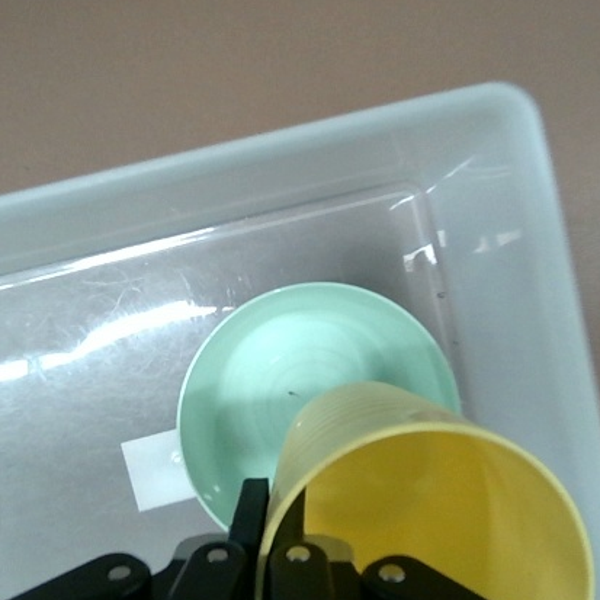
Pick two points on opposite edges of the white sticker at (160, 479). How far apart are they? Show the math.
True size ≈ 3.5 cm
Opposite edges: (148, 437), (167, 504)
Size in the image = √((167 − 148)² + (504 − 437)²) = 70 px
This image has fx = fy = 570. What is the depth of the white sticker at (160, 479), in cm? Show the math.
Depth = focal length × true size ÷ size in the image = 570 × 3.5 ÷ 70 = 28.5 cm
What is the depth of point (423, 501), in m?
0.209
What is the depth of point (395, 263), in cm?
28.6
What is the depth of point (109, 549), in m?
0.280
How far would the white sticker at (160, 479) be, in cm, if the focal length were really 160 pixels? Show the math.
Depth = focal length × true size ÷ size in the image = 160 × 3.5 ÷ 70 = 8.0 cm
